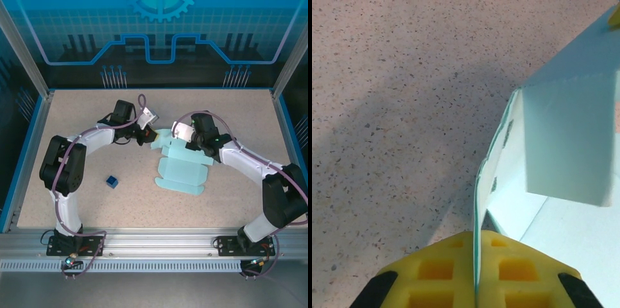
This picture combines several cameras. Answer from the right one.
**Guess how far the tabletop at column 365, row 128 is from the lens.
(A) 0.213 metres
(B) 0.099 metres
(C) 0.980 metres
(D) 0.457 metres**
A

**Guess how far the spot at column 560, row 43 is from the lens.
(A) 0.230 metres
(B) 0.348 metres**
B

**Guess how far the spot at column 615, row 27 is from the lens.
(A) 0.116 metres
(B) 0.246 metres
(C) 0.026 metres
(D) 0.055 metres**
A

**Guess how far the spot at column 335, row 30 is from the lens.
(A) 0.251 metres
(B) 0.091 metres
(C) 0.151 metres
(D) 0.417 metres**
A

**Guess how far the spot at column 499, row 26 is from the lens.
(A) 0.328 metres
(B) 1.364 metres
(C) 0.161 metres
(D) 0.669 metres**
A

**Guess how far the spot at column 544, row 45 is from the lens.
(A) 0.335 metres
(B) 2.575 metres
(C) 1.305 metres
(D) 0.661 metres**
A

